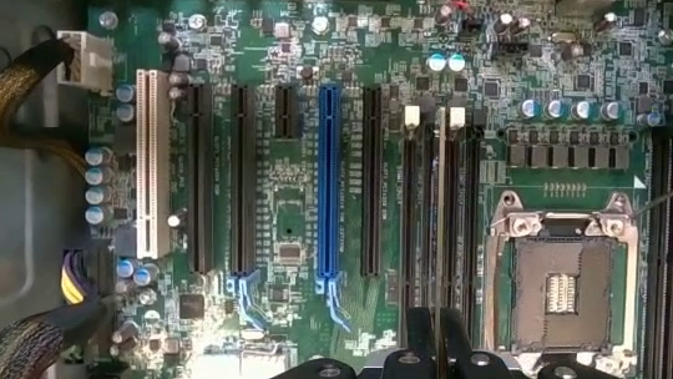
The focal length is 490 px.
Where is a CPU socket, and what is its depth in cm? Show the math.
Location: (560, 286)
Edges: (560, 351), (564, 238)
Apparent span = sqrt((564 - 560)^2 + (351 - 238)^2) = 113 px
True span ≈ 5.7 cm
Depth = focal length * true span / apparent span = 490 * 5.7 / 113 = 24.7 cm
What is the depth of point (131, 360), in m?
0.24
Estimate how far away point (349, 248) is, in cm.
24.1
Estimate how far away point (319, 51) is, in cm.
23.6
